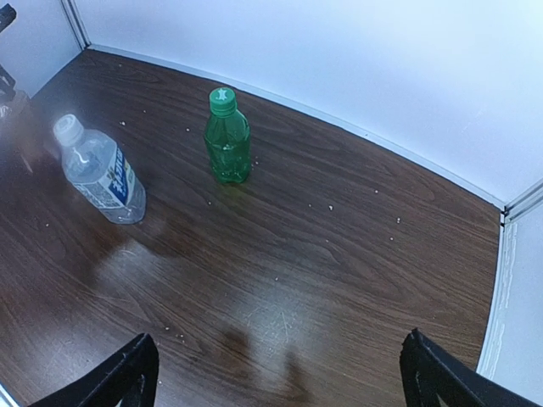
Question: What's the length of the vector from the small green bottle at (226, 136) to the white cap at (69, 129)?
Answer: About 7.3 in

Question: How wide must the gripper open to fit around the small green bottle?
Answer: About 2.2 in

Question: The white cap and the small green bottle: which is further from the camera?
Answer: The small green bottle

